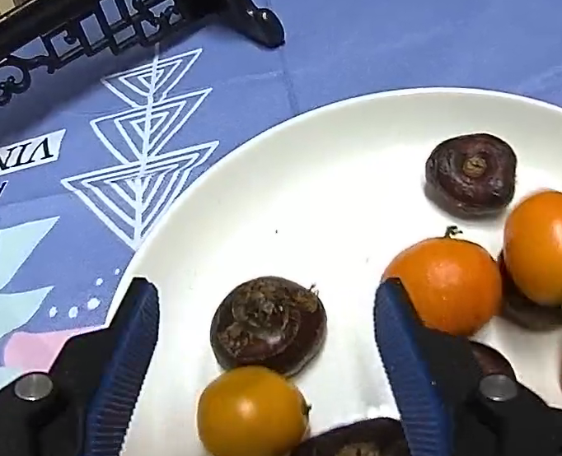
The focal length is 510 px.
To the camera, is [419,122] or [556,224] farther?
[419,122]

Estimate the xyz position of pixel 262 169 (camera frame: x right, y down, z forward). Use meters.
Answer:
(-0.009, -0.028, 0.241)

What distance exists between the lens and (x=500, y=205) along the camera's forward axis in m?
0.210

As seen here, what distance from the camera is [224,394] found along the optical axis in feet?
0.525

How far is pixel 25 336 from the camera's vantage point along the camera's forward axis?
23.6cm

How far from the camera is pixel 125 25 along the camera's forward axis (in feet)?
1.180

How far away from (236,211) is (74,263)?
0.330 ft

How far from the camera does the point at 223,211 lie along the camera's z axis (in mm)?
233

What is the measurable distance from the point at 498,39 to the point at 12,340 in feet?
1.166

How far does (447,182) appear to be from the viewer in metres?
0.217

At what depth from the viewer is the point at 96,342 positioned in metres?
0.095

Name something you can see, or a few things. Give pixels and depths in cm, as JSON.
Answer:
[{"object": "yellow-orange fruit", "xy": [252, 415], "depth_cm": 15.4}, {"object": "dark fruit", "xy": [269, 324], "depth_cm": 18.2}, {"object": "white plate", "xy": [355, 135], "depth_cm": 24.7}, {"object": "orange", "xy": [553, 246], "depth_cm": 15.4}]

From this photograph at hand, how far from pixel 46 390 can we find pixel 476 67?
0.998 feet

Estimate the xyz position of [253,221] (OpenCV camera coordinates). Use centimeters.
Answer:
(-1.3, -0.3, 23.7)

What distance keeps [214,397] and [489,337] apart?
0.108 meters

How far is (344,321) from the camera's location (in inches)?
8.15

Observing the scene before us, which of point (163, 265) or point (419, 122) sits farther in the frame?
point (419, 122)

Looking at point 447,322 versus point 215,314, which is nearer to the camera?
point 447,322
